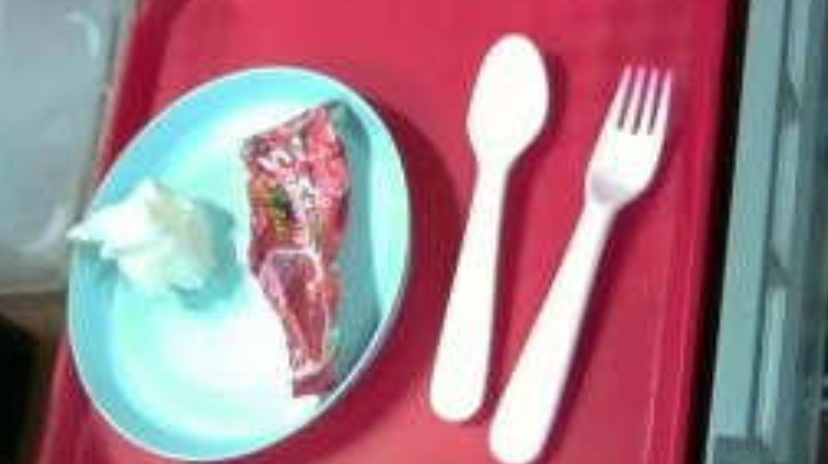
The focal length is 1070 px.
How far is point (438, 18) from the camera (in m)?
0.48
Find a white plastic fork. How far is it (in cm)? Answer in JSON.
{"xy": [635, 133], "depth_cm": 40.6}
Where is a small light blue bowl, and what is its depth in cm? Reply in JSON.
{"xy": [182, 353], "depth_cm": 49.9}
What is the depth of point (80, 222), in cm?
56.3
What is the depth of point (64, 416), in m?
0.52
